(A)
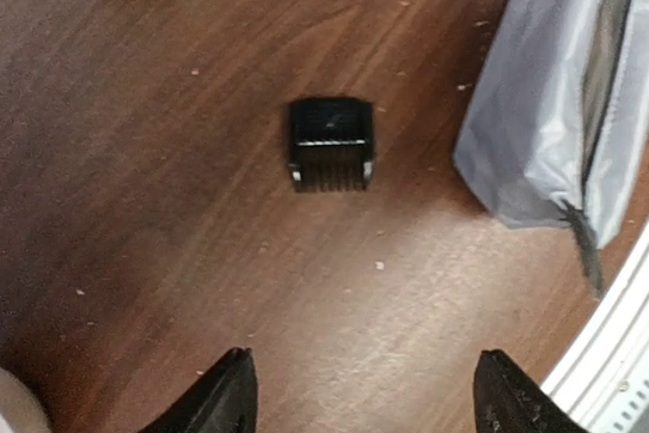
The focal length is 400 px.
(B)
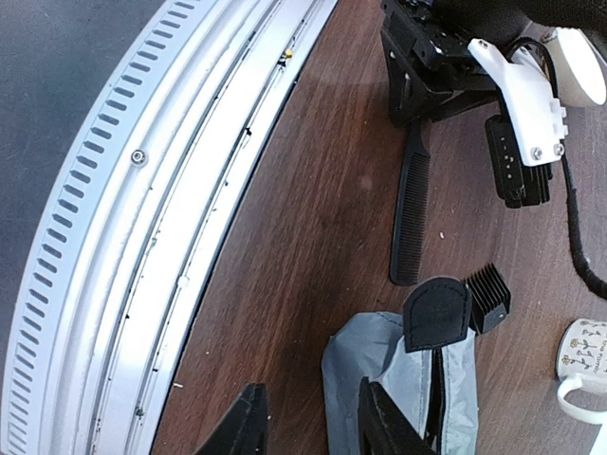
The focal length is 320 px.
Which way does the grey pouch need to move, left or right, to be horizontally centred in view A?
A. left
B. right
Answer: A.
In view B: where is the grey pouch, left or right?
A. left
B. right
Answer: B.
